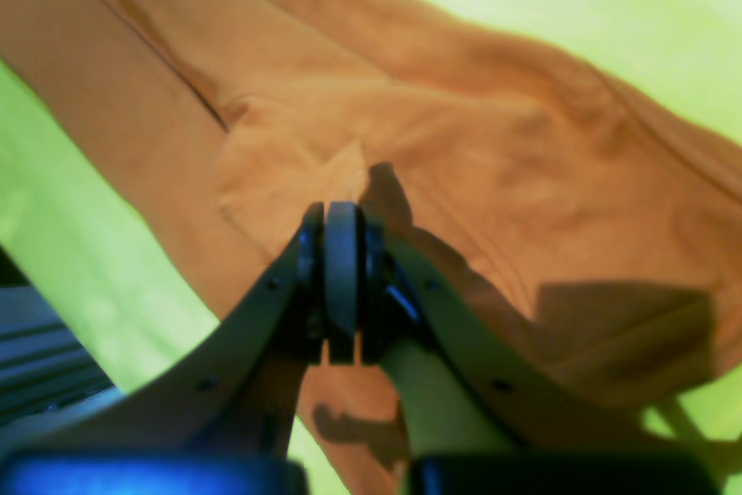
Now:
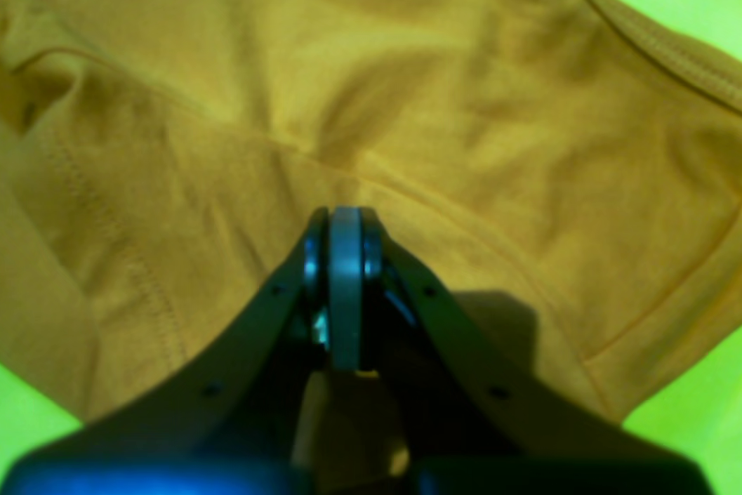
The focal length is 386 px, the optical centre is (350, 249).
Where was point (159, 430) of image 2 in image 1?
on the gripper
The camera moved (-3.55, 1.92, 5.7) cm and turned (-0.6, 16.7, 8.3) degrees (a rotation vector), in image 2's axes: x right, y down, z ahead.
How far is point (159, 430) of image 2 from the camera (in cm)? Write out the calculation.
In image 1: it moves with the camera, so can't triangulate
Depth by eye ≈ 4.9 cm
